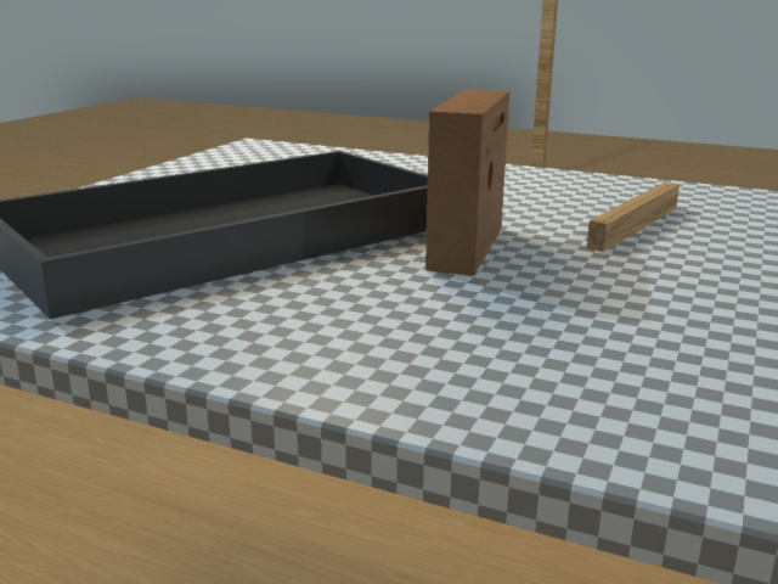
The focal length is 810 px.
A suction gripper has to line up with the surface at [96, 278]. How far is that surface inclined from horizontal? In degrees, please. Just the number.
90
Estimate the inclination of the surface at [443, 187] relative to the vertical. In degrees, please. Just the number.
0
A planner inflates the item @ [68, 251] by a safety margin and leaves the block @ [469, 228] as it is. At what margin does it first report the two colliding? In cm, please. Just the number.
0.5
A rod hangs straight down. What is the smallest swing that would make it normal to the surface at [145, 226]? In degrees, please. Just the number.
0
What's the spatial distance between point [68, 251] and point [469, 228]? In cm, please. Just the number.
30.5
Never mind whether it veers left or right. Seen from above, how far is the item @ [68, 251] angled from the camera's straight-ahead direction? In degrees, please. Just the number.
52
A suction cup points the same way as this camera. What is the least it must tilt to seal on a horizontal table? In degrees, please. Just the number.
69
